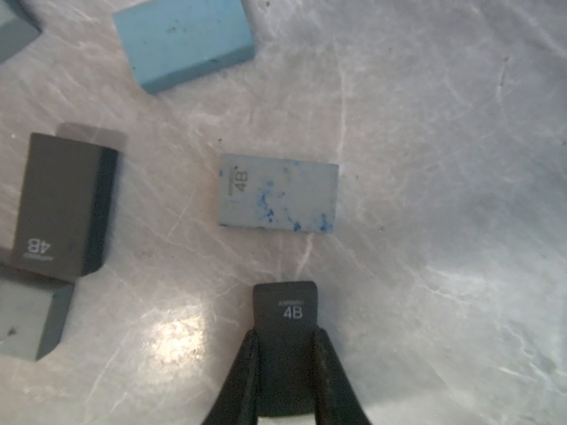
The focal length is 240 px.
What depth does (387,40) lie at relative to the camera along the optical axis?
0.097 metres

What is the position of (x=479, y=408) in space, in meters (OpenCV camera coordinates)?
(0.088, 0.082, 0.107)

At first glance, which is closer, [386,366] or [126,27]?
[126,27]

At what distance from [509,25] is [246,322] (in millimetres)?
163

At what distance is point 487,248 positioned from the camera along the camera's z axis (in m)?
0.104

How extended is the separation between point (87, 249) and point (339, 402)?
9.4 centimetres

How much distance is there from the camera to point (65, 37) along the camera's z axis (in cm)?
9.1

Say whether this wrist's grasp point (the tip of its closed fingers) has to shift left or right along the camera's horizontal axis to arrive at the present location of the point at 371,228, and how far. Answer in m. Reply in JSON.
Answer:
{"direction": "right", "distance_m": 0.035}

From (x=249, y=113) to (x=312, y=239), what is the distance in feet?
0.178

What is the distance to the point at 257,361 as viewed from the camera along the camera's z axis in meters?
0.082

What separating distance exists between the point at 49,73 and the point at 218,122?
0.065 meters

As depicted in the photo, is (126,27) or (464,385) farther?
(464,385)

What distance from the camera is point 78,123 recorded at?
9.3cm

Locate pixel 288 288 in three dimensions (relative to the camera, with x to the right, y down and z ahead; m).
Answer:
(0.002, 0.027, 0.092)

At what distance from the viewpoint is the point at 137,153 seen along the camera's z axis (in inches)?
3.71

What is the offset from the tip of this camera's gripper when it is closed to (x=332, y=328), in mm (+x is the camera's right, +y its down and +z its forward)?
(19, -3, 5)

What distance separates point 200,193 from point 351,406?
8.1cm

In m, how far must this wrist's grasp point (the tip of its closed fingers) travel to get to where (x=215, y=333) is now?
0.030

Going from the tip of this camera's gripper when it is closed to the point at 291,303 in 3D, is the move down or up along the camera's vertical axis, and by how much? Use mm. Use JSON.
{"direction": "up", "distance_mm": 17}

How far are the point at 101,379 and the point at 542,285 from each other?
19.2 centimetres

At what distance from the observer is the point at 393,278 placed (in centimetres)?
10.2

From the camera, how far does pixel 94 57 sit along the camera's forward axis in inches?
3.61

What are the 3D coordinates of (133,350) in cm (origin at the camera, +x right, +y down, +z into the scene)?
(-6.0, 5.1, 9.7)

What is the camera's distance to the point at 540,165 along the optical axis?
0.103 meters
